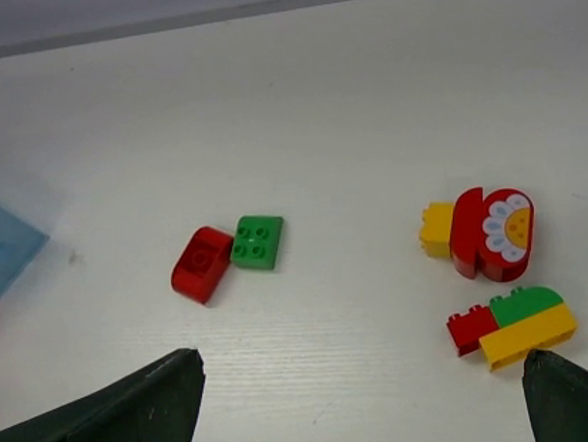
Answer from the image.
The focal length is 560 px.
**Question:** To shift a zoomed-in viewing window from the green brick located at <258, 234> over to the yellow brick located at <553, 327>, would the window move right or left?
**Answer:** right

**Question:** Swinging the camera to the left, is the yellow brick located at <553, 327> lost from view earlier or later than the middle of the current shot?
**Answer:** earlier

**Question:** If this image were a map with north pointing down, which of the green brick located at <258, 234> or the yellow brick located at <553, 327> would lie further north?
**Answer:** the yellow brick

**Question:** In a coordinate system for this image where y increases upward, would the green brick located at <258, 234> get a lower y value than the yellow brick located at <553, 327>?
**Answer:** no

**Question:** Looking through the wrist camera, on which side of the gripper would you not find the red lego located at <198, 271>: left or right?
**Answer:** right

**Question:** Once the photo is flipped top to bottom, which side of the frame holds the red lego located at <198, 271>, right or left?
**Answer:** left

